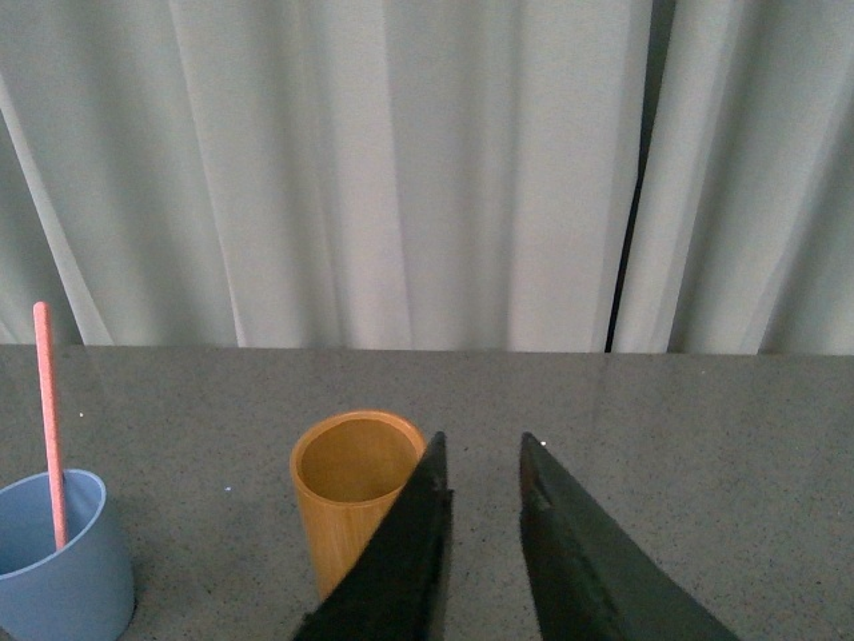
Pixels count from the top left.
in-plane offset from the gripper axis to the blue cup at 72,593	left: 21.4 cm, then down: 21.6 cm
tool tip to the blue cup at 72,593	32.3 cm
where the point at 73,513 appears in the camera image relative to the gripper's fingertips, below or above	below
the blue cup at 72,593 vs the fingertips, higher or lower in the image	lower
